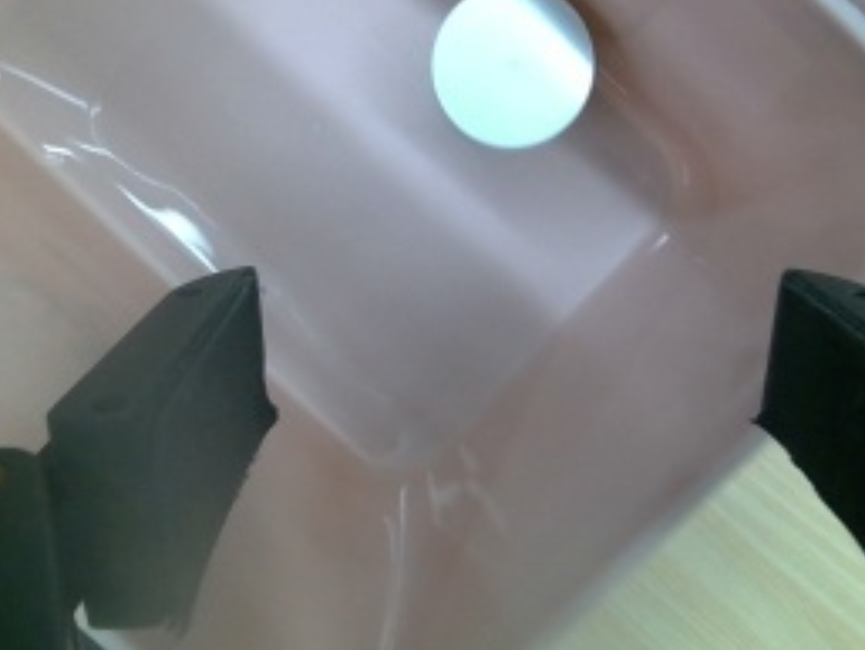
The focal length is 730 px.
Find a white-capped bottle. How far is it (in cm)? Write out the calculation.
Pixel: (513, 62)
Endpoints: (432, 63), (594, 63)
Apparent span = 594 - 432 = 162 px
Actual span ≈ 4.0 cm
Distance = focal length * actual span / apparent span = 730 * 4.0 / 162 = 18.0 cm
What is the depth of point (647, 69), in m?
0.224
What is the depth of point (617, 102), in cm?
23.4
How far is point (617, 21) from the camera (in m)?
0.216
